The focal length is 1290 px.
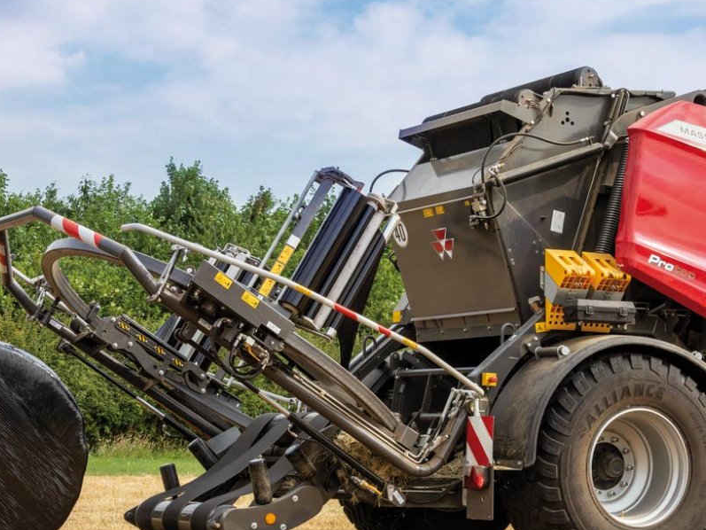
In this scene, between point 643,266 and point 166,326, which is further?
point 166,326

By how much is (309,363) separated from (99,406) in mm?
14191

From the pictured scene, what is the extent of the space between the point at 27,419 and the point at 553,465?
269 cm

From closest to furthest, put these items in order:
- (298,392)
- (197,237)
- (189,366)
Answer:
(298,392) → (189,366) → (197,237)

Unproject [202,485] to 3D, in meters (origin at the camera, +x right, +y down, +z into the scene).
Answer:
(-0.84, 1.22, 7.15)

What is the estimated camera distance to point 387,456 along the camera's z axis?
661 centimetres

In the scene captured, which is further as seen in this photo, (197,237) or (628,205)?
(197,237)

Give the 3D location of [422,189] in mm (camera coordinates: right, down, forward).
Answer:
(419, -459, 7803)

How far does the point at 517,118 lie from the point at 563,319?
3.99 feet

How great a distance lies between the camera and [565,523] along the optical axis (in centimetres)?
646

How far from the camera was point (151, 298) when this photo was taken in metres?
6.11

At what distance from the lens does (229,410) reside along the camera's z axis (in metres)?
7.73

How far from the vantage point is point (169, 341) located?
812 centimetres

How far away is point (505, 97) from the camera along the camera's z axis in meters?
7.79

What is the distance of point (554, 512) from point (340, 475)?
1.19 m

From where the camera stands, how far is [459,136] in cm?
785

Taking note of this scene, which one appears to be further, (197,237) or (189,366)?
(197,237)

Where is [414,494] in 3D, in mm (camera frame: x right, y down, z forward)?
(329, 1239, 6902)

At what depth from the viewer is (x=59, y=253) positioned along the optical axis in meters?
6.63

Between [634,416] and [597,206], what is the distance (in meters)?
1.31

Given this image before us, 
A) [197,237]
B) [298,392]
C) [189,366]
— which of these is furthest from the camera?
[197,237]

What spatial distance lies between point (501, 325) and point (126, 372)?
7.27ft

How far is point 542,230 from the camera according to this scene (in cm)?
739
